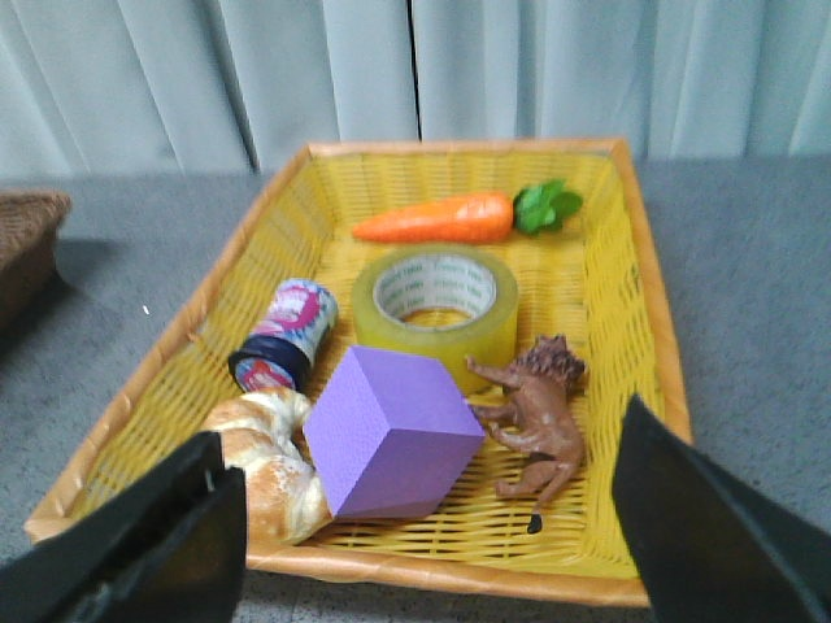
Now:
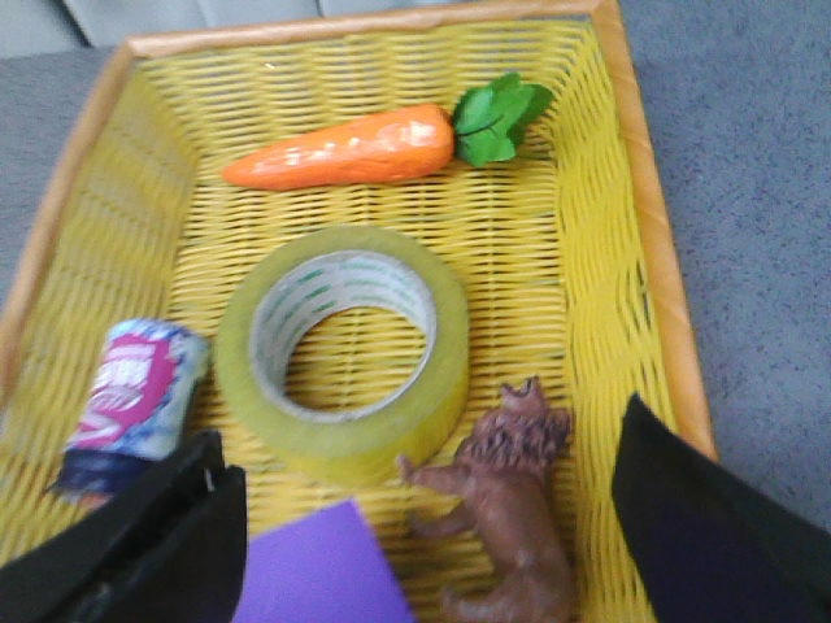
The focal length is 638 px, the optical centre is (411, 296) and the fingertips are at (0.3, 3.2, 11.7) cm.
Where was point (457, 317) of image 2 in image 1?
[510, 290]
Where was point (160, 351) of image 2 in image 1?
[312, 296]
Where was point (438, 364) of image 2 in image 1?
[497, 310]
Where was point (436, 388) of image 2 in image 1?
[495, 320]
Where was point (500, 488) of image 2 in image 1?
[534, 380]
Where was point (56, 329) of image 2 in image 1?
[240, 287]
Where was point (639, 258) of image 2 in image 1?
[634, 263]
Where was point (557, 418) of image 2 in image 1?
[576, 357]
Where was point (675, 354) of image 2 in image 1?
[654, 301]
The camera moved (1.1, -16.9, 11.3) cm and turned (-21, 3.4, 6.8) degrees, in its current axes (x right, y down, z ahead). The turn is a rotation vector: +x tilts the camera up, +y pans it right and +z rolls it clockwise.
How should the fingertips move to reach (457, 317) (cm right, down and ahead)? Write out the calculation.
Match in image 1: (510, 290)
Lens distortion: small
Without the rotation = (510, 290) rotated by (21, -3.4, -6.8) degrees = (461, 35)
Shift in y = 35 - 317 = -282 px
Pixels from centre = 35 - 296 = -261 px
Depth = (focal length * move down - pixels from centre * move ahead) / shift = (638 * (-16.9) - (-261) * 11.3) / (-282) = (-10782.2 - (-2949.3)) / (-282) = -7832.9 / (-282) = 27.8 cm
Right of the camera = (x - centre x) * depth / focal length = (457 - 411) * 27.8 / 638 = 2.0 cm
Down from the camera = (y - centre y) * depth / focal length = (317 - 296) * 27.8 / 638 = 0.9 cm
Offset = (right, down, depth) - fingertips = (2.0, 0.9, 27.8) - (0.3, 3.2, 11.7) = (1.7, -2.3, 16.1) cm
Is that point where the fingertips would close? no
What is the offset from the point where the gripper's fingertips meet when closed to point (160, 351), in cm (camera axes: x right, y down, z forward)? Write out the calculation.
Match in image 1: (312, 296)
Lens distortion: small
Without the rotation = (312, 296) rotated by (21, -3.4, -6.8) degrees = (250, 66)
Shift in y = 66 - 351 = -285 px
Pixels from centre = 66 - 296 = -230 px
Depth = (focal length * move down - pixels from centre * move ahead) / shift = (638 * (-16.9) - (-230) * 11.3) / (-285) = (-10782.2 - (-2599)) / (-285) = -8183.2 / (-285) = 28.7 cm
Right of the camera = (x - centre x) * depth / focal length = (160 - 411) * 28.7 / 638 = -11.3 cm
Down from the camera = (y - centre y) * depth / focal length = (351 - 296) * 28.7 / 638 = 2.5 cm
Offset = (right, down, depth) - fingertips = (-11.3, 2.5, 28.7) - (0.3, 3.2, 11.7) = (-11.6, -0.7, 17.0) cm
Is that point where the fingertips would close? no
